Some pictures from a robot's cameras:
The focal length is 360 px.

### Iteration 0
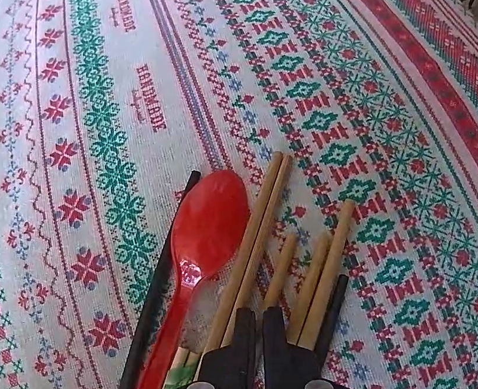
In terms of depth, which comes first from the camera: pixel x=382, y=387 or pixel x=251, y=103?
Pixel x=382, y=387 is nearer.
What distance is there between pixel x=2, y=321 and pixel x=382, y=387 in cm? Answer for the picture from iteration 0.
Somewhere around 16.9 centimetres.

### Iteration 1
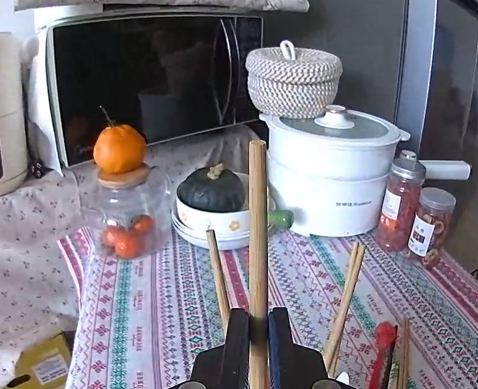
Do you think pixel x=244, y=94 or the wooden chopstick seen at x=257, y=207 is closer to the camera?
It's the wooden chopstick seen at x=257, y=207.
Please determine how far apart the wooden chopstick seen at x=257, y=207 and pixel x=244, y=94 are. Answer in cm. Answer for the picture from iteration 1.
Looks like 68.1 centimetres.
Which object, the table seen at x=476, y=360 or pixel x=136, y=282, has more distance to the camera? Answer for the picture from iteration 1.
That's pixel x=136, y=282.
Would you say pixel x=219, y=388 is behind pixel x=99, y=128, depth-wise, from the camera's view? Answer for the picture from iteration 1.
no
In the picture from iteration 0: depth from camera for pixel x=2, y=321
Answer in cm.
Estimated at 13.5 centimetres.
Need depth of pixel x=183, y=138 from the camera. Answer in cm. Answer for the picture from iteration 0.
It's roughly 15.8 centimetres from the lens.
